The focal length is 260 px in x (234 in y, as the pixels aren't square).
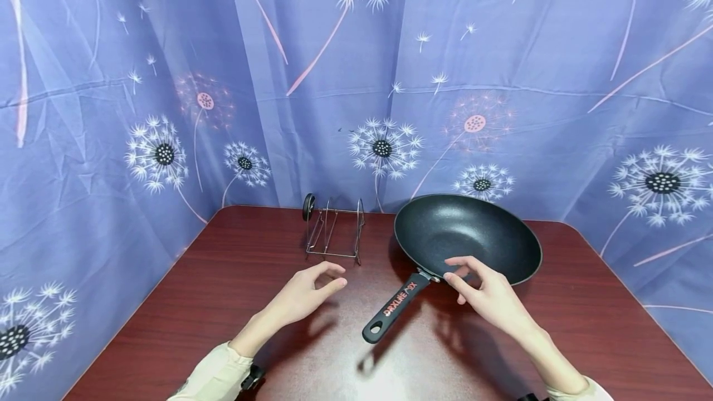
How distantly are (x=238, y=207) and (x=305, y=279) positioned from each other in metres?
0.48

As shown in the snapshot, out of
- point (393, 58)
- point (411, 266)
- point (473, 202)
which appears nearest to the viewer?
point (393, 58)

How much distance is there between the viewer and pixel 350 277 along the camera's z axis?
1.940ft

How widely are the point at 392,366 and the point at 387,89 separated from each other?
56.1cm

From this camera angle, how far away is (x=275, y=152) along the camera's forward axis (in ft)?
2.17

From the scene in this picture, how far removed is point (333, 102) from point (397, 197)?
323 mm

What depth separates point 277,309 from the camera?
1.273 ft

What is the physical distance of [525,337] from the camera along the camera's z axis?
1.103 ft

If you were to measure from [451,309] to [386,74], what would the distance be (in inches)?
20.70

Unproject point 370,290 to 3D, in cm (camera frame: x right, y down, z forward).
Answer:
(3.8, 21.3, 56.3)

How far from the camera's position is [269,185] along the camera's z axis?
73.5 centimetres

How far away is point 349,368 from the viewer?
1.434 feet

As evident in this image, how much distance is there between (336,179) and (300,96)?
0.800 ft

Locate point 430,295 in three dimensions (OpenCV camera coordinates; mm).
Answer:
(161, 218, 546)

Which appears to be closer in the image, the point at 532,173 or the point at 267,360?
the point at 267,360

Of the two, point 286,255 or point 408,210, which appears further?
point 408,210

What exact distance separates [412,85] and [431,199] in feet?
1.09

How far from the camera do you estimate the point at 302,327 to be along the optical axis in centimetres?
49.0

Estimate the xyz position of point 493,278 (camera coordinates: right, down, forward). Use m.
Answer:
(0.206, 0.127, 0.388)

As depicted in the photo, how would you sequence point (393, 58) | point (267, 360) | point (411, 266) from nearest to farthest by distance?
1. point (267, 360)
2. point (393, 58)
3. point (411, 266)

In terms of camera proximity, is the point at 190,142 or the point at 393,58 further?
the point at 190,142

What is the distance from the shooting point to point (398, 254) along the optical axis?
2.103ft

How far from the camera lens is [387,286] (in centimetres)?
57.3
